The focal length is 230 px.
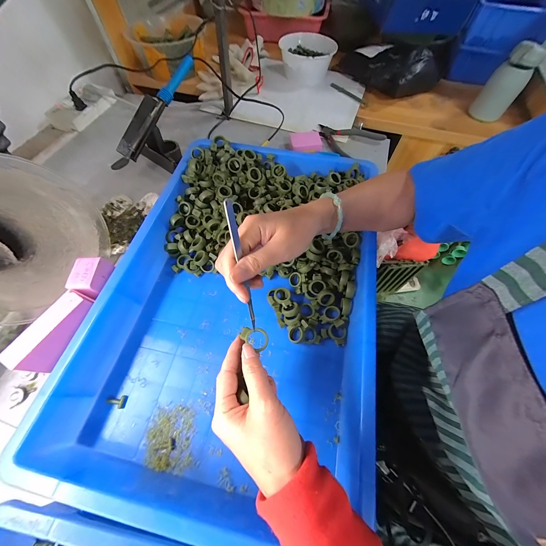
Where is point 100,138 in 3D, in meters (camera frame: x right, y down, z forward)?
(-0.494, -0.386, 0.661)

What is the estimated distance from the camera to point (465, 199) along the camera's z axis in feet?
0.837

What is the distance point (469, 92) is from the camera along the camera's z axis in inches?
28.08

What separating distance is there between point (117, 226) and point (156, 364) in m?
0.294

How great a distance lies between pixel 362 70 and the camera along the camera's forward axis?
71.6 cm

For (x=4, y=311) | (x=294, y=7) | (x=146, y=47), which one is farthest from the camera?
(x=294, y=7)

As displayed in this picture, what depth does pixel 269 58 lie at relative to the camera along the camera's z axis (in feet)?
2.596

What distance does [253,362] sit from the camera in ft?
0.789

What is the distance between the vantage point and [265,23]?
33.18 inches

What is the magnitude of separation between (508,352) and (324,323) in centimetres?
21.0

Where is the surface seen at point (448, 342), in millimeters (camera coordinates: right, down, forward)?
(179, 71, 236)

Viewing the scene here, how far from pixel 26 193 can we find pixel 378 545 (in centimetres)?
58.8

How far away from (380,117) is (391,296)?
33.10 inches

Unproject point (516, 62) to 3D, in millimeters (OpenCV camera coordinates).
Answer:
(552, -478, 523)

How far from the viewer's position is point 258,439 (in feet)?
0.636

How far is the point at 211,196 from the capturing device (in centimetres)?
43.0

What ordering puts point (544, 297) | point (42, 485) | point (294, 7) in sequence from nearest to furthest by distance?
point (544, 297) < point (42, 485) < point (294, 7)

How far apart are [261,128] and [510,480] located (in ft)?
2.482

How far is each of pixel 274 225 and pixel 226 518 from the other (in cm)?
29.2

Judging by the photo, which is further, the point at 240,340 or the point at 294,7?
the point at 294,7

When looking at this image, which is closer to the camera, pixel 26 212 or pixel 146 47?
pixel 26 212

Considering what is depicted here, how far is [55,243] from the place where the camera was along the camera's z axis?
404 mm

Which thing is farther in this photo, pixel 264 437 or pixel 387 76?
pixel 387 76
